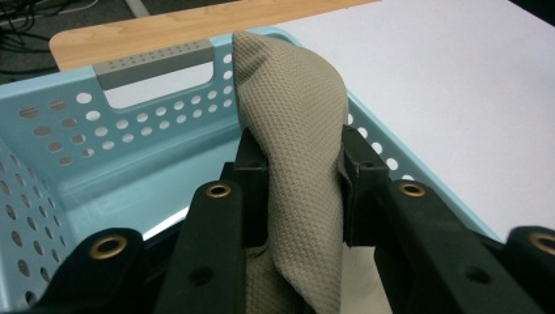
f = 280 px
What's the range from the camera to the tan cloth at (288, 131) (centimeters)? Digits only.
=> 8.8
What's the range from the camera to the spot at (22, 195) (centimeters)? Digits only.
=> 15.3
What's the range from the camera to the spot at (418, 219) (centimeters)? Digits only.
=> 6.4
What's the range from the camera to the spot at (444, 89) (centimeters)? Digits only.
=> 37.6
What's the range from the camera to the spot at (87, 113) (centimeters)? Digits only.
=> 18.8
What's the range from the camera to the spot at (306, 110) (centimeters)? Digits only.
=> 9.4
